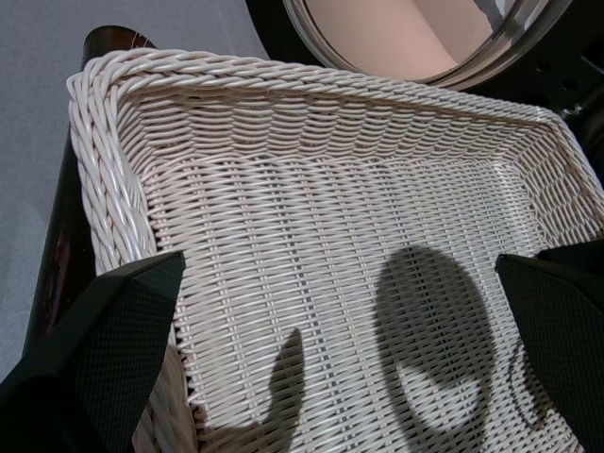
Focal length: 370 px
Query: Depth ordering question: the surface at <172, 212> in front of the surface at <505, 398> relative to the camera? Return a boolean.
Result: True
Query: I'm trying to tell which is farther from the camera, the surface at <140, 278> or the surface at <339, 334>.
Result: The surface at <339, 334>.
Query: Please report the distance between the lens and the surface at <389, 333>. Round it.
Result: 26 cm.
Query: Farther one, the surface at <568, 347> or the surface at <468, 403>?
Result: The surface at <468, 403>.
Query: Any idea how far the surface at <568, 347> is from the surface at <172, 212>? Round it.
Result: 20 cm.
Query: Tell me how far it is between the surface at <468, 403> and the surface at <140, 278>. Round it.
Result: 27 cm.
